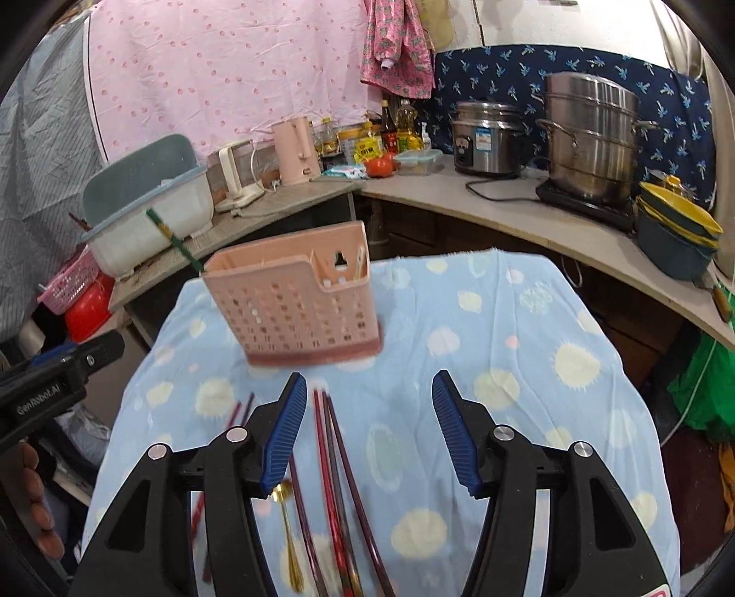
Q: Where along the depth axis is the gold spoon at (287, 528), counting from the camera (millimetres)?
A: Around 192 millimetres.
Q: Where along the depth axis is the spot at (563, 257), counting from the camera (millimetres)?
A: Around 477 millimetres.
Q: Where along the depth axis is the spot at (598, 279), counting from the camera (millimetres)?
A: Around 493 millimetres.
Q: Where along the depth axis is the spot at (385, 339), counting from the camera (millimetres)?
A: Around 360 millimetres.
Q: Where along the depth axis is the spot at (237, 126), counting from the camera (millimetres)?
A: Around 788 millimetres.
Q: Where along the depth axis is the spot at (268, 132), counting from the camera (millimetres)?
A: Around 876 millimetres.
